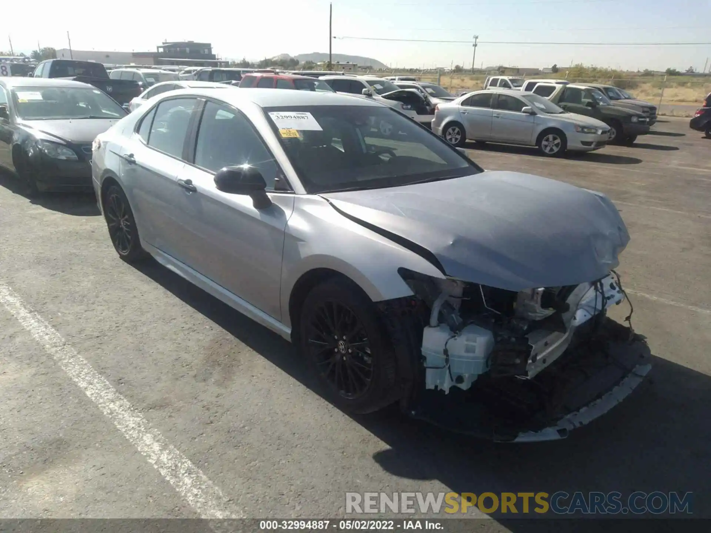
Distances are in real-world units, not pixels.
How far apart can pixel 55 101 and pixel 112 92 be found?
29.7ft

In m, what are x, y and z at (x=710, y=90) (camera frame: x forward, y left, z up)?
(45.25, -28.84, 14.31)

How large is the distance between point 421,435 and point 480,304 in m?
0.82

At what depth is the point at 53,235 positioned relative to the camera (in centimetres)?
639

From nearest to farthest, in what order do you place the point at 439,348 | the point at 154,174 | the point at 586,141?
the point at 439,348, the point at 154,174, the point at 586,141

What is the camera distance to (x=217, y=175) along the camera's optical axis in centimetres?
338

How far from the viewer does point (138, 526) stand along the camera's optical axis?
97.3 inches

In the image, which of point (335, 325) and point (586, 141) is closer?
point (335, 325)

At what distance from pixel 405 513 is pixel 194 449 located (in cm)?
116

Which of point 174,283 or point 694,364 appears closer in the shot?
point 694,364

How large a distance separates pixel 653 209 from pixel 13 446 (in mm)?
8669

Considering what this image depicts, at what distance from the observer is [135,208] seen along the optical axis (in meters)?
4.91

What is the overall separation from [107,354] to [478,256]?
2.72m

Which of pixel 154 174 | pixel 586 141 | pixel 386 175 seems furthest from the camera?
pixel 586 141

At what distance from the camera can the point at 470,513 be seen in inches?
103

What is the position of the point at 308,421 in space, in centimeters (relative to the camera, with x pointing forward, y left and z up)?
(322, 27, -89)

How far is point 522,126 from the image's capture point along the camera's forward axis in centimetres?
1463

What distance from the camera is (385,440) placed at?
121 inches

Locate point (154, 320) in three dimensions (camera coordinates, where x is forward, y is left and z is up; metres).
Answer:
(4.41, 1.59, -0.43)

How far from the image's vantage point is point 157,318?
4.46 m

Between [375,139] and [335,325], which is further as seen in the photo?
[375,139]

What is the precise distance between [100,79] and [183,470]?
55.9 feet

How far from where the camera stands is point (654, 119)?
18250 mm
